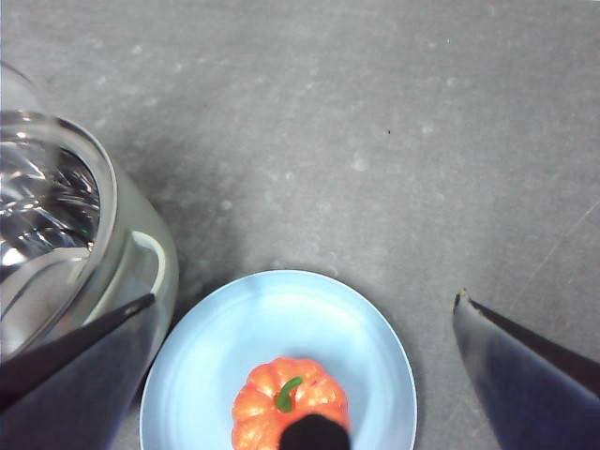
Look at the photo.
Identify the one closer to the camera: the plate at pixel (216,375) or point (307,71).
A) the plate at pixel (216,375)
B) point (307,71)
A) the plate at pixel (216,375)
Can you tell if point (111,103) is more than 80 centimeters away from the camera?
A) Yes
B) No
B) No
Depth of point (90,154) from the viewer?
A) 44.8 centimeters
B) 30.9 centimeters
B) 30.9 centimeters
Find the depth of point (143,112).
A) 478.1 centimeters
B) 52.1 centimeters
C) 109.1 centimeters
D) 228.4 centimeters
B) 52.1 centimeters
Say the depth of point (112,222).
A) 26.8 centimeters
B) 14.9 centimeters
A) 26.8 centimeters
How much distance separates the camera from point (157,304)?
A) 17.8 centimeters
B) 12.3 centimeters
B) 12.3 centimeters
